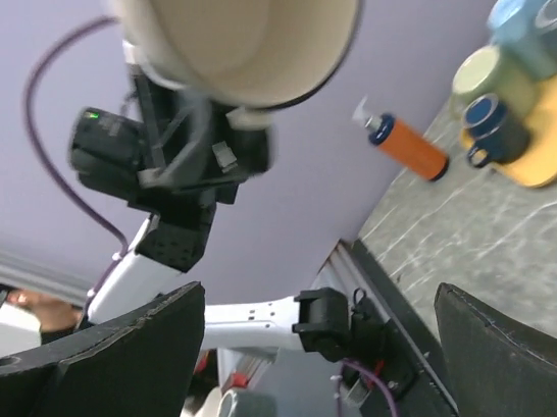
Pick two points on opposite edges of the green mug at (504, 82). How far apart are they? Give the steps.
Actual span ~ 11.1 cm
Edges: (453, 82), (535, 82)
Span in pixels = 535 - 453 = 82 px
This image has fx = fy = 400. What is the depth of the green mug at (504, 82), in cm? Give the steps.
Depth = focal length * actual span / span in pixels = 400 * 11.1 / 82 = 54.1 cm
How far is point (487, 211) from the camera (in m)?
0.56
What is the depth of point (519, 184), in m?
0.53
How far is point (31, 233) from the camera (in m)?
0.70
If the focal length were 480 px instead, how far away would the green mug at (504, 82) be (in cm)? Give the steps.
Depth = focal length * actual span / span in pixels = 480 * 11.1 / 82 = 65.0 cm
